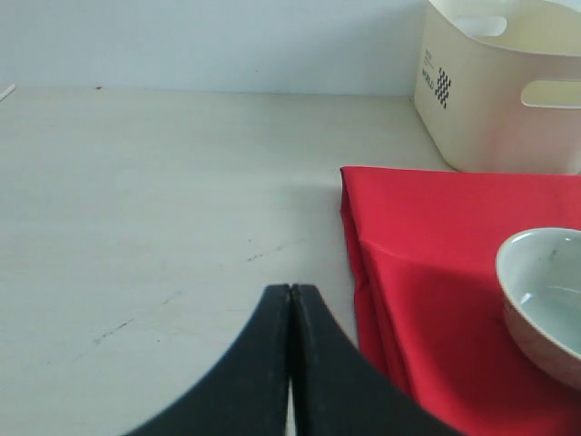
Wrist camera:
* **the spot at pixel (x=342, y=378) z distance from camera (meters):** 0.074
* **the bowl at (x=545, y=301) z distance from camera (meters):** 0.310
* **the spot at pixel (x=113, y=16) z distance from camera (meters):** 0.579
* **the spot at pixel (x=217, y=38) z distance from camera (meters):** 0.596
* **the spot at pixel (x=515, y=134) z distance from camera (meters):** 0.433
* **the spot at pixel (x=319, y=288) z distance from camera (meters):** 0.339
